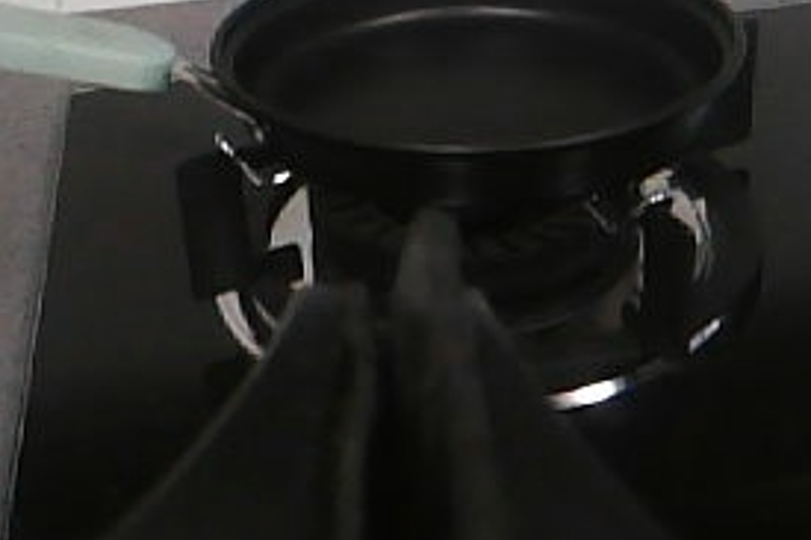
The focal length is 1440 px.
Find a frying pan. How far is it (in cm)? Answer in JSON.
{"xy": [476, 81], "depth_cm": 49.3}
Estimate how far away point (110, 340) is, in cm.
46.8
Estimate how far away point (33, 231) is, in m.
0.54
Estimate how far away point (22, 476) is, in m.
0.41
